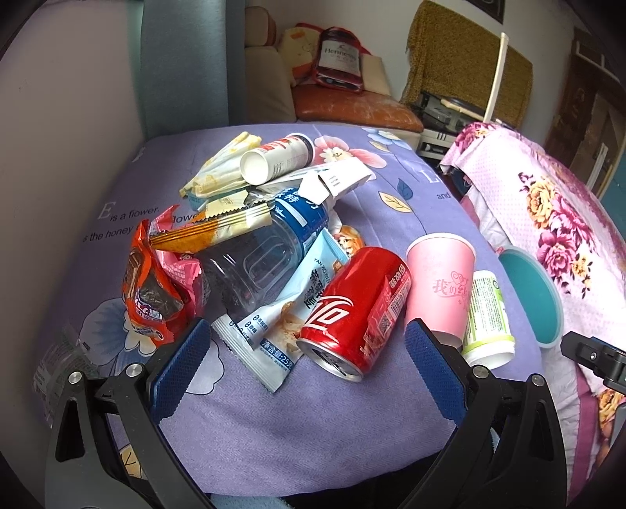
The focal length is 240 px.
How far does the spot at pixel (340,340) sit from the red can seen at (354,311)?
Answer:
0.8 in
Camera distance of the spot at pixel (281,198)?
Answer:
8.2 in
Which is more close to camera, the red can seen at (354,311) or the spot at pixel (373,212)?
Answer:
the red can seen at (354,311)
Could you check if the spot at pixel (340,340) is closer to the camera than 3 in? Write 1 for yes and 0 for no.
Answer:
0
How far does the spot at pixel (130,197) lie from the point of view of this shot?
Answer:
11.7 in
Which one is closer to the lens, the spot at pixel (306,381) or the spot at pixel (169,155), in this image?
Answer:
the spot at pixel (306,381)
